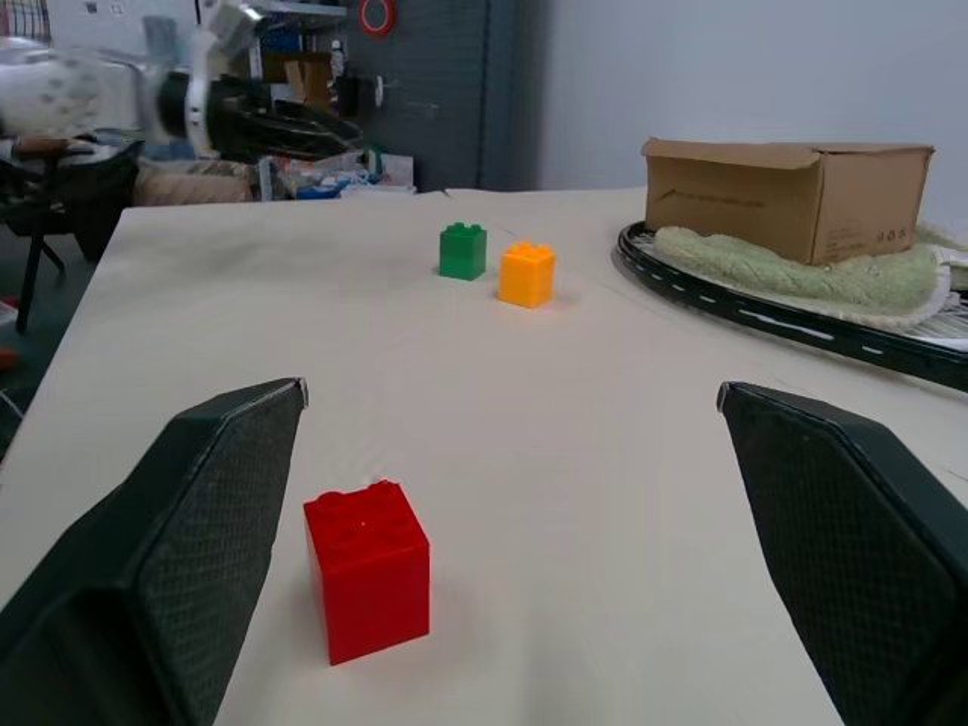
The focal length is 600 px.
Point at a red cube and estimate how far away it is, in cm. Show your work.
Position in the image: (368, 540)
Opposite edges: (356, 491), (389, 647)
Span in pixels = √((389 − 356)² + (647 − 491)²) = 159 px
Physical span ≈ 4.7 cm
Depth = focal length × physical span / span in pixels = 600 × 4.7 / 159 = 17.7 cm
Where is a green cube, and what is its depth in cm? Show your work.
Position in the image: (462, 242)
Opposite edges: (461, 279), (464, 226)
Span in pixels = √((464 − 461)² + (279 − 226)²) = 53 px
Physical span ≈ 4.4 cm
Depth = focal length × physical span / span in pixels = 600 × 4.4 / 53 = 49.8 cm
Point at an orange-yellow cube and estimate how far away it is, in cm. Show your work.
Position in the image: (525, 280)
Opposite edges: (524, 305), (529, 241)
Span in pixels = √((529 − 524)² + (305 − 241)²) = 64 px
Physical span ≈ 5.0 cm
Depth = focal length × physical span / span in pixels = 600 × 5.0 / 64 = 46.9 cm
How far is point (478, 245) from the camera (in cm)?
49.7
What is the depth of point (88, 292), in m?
0.422
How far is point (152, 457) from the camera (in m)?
0.067
